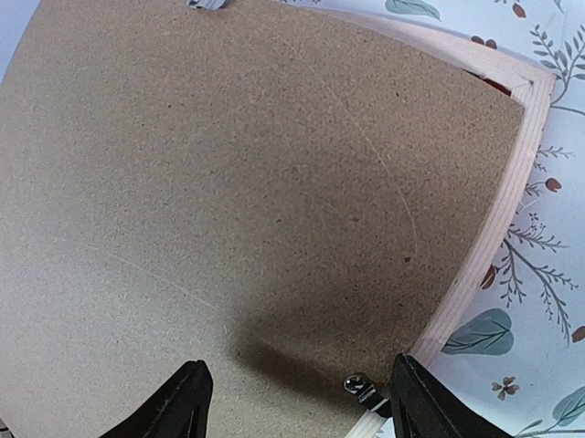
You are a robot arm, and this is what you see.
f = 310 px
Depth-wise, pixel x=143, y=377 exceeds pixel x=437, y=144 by 2.4 cm.
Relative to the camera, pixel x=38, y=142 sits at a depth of 13.5 cm.
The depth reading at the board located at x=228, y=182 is 10.6 cm.
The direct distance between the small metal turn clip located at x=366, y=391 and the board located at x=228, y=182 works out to 8.8 cm.
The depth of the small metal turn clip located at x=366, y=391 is 9.6 cm.
